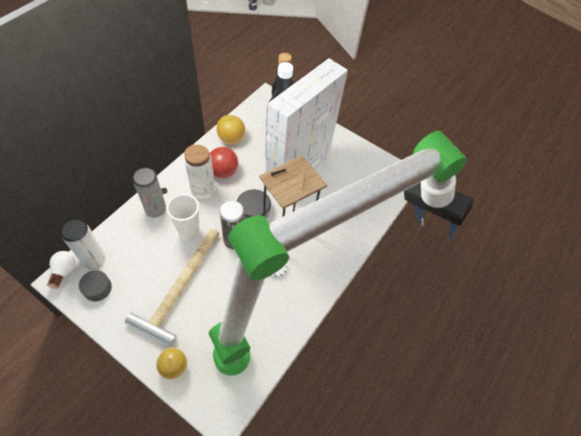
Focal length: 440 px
viewer distance to the cap @ (95, 285): 37.3 inches
camera-to-jar @ (200, 171) distance: 40.0 inches
the can @ (230, 219) vs the spot at (94, 6) nearer camera: The can @ (230, 219)
